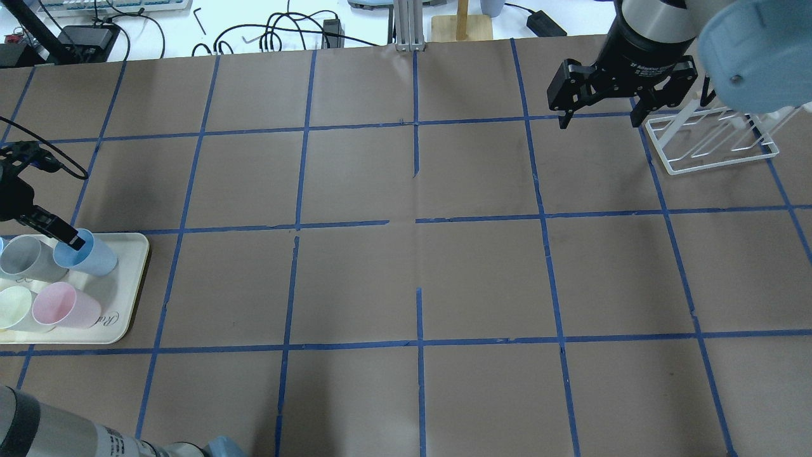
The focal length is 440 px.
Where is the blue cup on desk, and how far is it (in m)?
(492, 8), 1.177 m
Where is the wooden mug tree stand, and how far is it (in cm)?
(464, 26), 114.9 cm
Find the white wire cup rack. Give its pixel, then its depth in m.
(688, 141), 0.919 m
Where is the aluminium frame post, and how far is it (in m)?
(408, 14), 0.972 m
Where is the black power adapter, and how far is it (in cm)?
(538, 22), 116.2 cm
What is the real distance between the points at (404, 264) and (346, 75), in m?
0.495
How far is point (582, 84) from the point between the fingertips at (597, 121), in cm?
7.7
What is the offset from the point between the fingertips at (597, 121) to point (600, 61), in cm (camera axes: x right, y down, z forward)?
-4.5, -3.7, -11.0
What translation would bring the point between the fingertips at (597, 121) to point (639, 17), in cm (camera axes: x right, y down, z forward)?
-4.2, -4.8, -18.3
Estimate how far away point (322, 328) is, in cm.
80.3
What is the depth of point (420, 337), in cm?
78.8
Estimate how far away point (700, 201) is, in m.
0.866
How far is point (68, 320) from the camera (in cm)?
77.4
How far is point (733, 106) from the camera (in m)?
0.295
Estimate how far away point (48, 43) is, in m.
1.186
